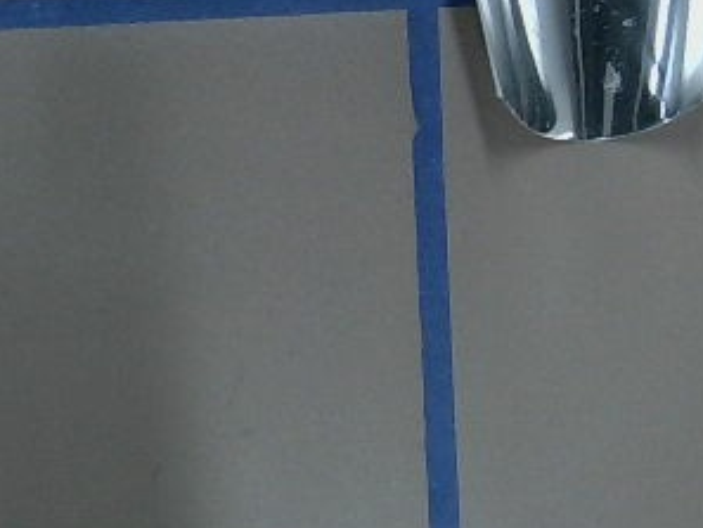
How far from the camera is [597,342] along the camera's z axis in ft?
1.182

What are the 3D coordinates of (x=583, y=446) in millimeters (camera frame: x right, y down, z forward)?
(76, 59, 361)

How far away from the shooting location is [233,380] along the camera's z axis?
0.354m

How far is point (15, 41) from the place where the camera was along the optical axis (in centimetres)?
34.6

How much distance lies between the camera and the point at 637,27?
339 mm

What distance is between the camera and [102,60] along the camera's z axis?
34.8 cm

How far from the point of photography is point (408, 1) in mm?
352

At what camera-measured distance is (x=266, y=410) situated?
35.5 cm

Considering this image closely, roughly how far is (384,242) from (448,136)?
0.132 ft

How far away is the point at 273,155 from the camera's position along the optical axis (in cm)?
35.2

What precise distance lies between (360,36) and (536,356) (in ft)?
0.388

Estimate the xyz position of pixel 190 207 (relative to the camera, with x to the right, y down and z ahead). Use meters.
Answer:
(-0.052, -0.018, 0.351)

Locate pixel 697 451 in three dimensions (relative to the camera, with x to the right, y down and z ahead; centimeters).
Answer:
(11.3, 6.1, 36.3)

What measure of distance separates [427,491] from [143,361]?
102mm

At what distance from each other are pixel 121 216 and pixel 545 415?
0.152 m

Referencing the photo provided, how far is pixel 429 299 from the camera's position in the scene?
357 millimetres

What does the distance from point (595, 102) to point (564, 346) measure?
0.259ft

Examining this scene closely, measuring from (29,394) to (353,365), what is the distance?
10.6 cm
